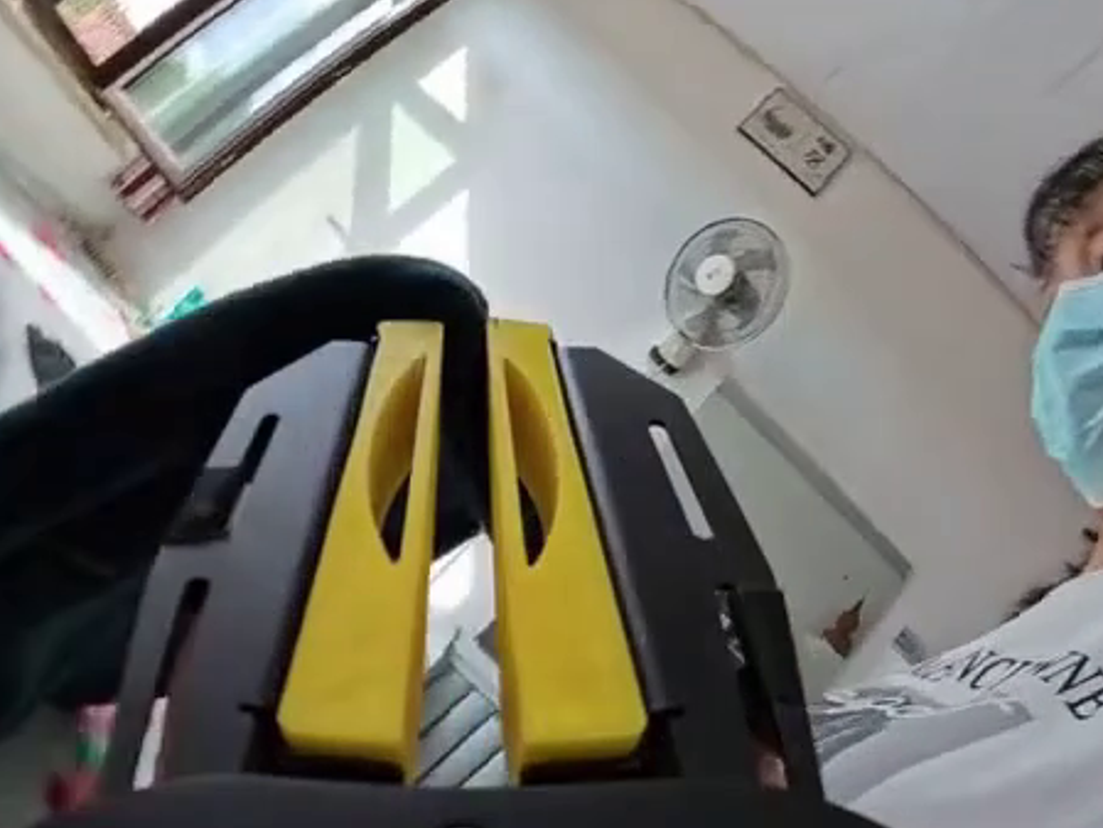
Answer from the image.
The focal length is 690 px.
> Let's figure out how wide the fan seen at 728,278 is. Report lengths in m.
0.39m
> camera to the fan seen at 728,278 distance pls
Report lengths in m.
2.16m
